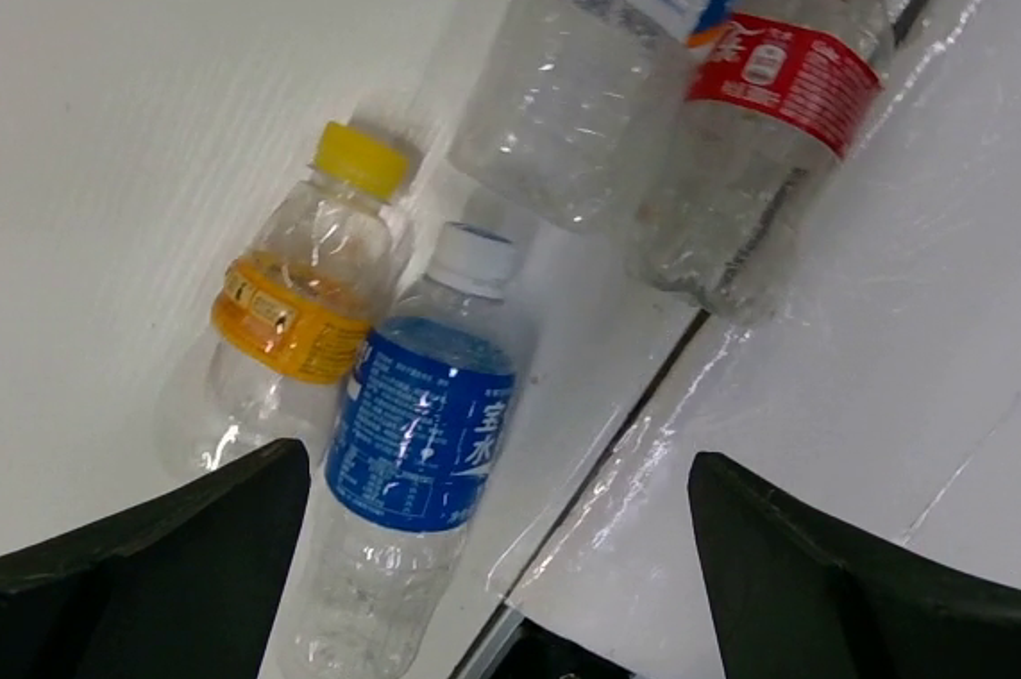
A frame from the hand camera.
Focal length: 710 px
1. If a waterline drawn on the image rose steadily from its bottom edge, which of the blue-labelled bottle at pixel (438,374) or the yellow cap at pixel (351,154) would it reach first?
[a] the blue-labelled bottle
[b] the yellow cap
a
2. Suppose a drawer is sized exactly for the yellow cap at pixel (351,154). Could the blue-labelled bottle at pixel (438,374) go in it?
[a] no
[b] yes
a
